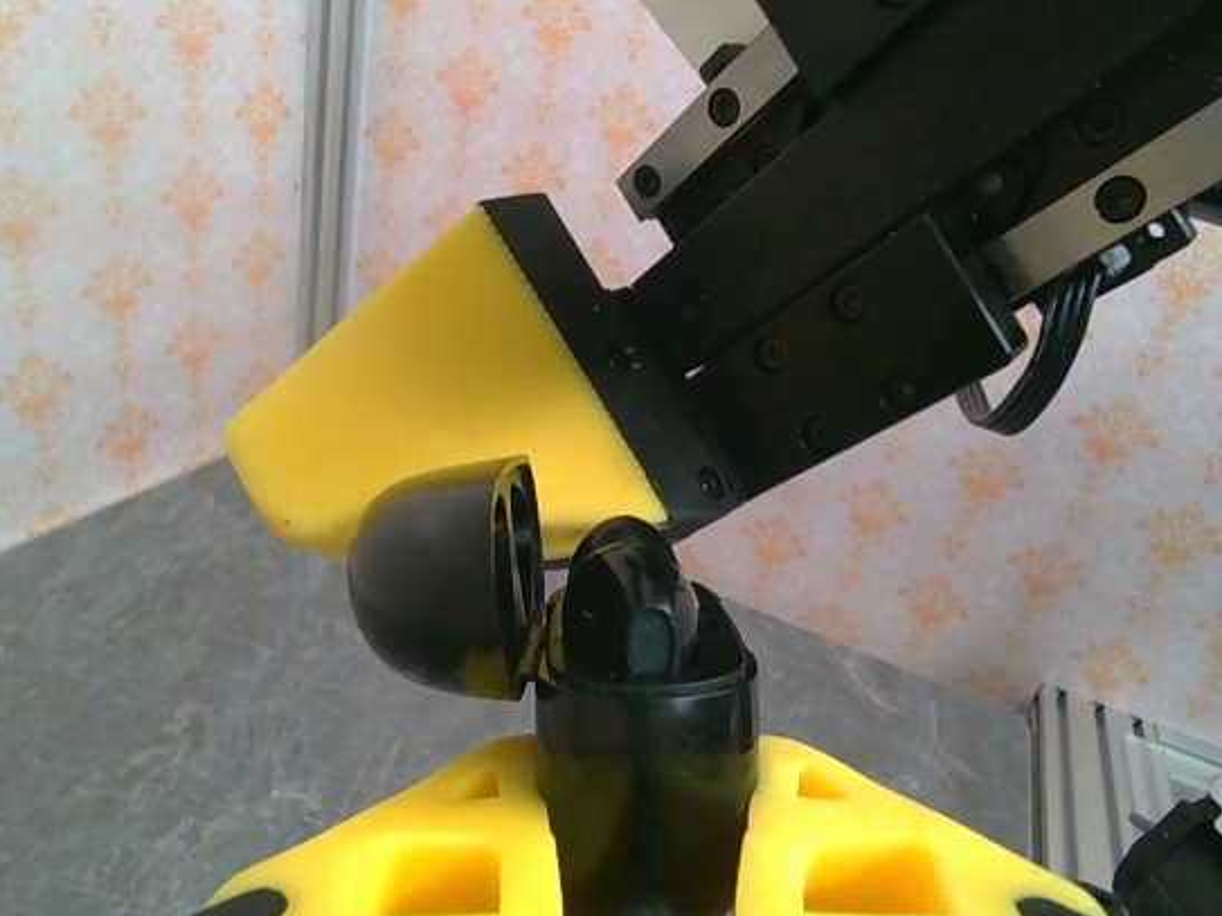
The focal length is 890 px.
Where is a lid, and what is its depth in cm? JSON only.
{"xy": [444, 566], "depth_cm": 7.2}
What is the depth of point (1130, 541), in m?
0.659
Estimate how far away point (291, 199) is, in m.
0.791
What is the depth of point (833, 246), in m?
0.127
